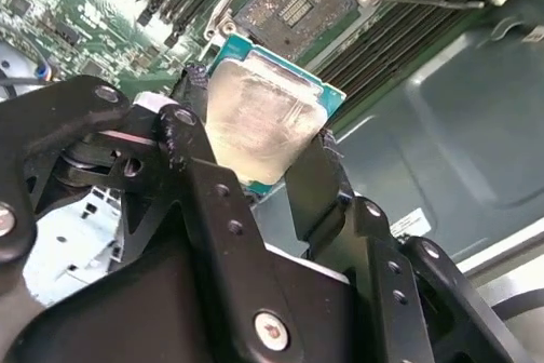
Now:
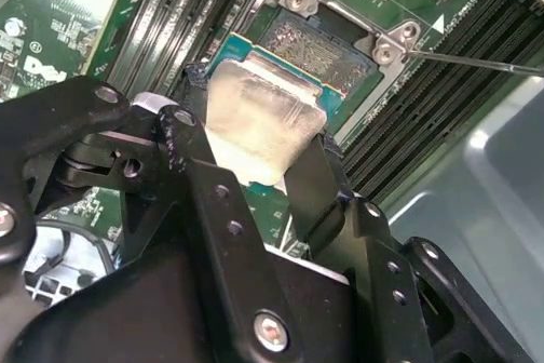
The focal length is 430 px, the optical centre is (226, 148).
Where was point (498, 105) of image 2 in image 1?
[433, 56]
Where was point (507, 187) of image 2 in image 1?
[430, 108]
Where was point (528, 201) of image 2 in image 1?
[441, 115]
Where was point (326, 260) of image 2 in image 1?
on the gripper
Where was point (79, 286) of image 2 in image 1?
hidden
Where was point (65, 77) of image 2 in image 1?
out of view
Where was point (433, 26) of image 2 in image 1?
out of view
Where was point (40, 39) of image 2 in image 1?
out of view
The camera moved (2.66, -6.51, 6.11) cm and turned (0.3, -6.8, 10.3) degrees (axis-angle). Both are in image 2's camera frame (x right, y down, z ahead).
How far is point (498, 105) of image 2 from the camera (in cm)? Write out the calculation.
Match in image 1: (433, 56)
Lens distortion: small
Corrected for the turn = (433, 56) rotated by (-0.3, 6.8, -10.3) degrees = (478, 10)
Disparity in y = 10 - 105 = -95 px
Pixels from centre = 10 - 148 = -138 px
Depth = (focal length · move down - pixels from centre · move ahead) / disparity = (430 · (-6.51) - (-138) · 6.11) / (-95) = (-2799.3 - (-843.18)) / (-95) = -1956.12 / (-95) = 20.6 cm
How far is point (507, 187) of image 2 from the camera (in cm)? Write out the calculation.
Match in image 1: (430, 108)
Lens distortion: small
Corrected for the turn = (430, 108) rotated by (-0.3, 6.8, -10.3) degrees = (485, 65)
Disparity in y = 65 - 187 = -122 px
Pixels from centre = 65 - 148 = -83 px
Depth = (focal length · move down - pixels from centre · move ahead) / disparity = (430 · (-6.51) - (-83) · 6.11) / (-122) = (-2799.3 - (-507.13)) / (-122) = -2292.17 / (-122) = 18.8 cm
